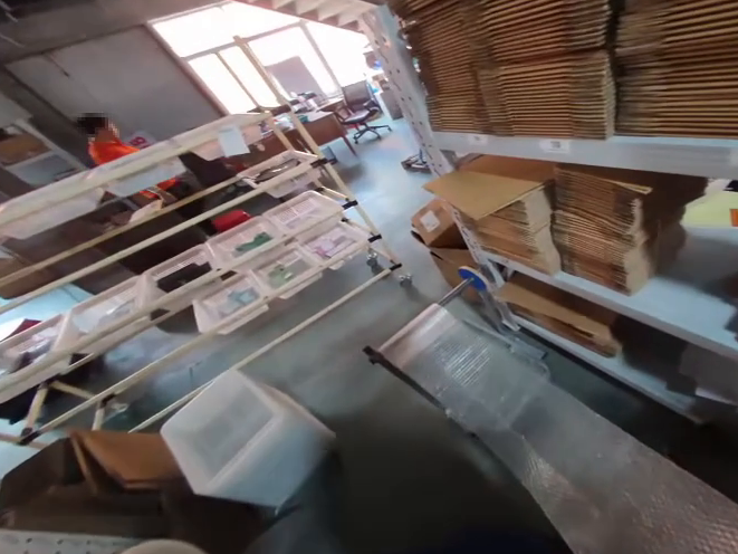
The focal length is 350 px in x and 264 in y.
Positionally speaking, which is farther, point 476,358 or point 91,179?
point 91,179

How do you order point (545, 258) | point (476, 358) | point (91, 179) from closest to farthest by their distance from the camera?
1. point (545, 258)
2. point (476, 358)
3. point (91, 179)

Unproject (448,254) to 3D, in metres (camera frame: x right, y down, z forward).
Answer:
(0.346, -0.128, 1.486)

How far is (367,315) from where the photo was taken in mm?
1994

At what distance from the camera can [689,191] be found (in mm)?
571

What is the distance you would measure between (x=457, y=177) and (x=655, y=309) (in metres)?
0.590

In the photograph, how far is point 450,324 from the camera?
1.143m

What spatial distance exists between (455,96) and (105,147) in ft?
11.017

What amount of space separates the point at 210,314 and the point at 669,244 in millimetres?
2046

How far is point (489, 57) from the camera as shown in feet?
1.478

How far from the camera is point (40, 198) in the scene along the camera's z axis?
1.301 metres

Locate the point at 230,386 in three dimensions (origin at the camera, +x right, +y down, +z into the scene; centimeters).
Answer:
(-53.8, 56.3, 161.6)

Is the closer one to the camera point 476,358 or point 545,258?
point 545,258

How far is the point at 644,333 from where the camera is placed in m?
1.027

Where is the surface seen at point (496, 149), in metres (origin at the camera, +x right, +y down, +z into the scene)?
(0.258, -0.338, 0.640)

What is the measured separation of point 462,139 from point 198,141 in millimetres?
961

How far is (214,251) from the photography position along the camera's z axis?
178.3cm

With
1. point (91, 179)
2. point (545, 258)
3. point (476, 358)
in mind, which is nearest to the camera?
point (545, 258)

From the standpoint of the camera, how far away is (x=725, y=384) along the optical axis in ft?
2.852

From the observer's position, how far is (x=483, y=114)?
551mm

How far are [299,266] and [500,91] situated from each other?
5.340ft

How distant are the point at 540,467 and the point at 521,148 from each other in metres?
0.889
